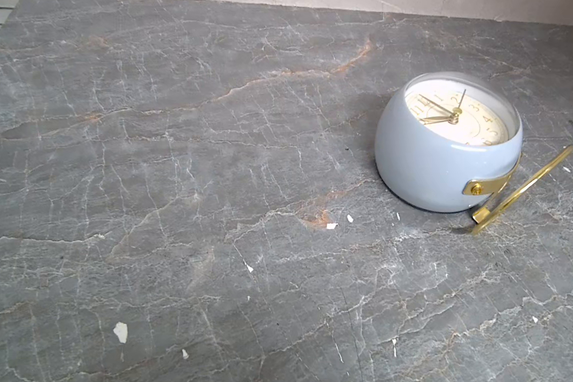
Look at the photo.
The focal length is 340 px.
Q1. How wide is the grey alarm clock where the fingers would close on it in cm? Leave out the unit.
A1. 8.3

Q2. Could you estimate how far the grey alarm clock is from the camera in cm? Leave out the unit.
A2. 19.4

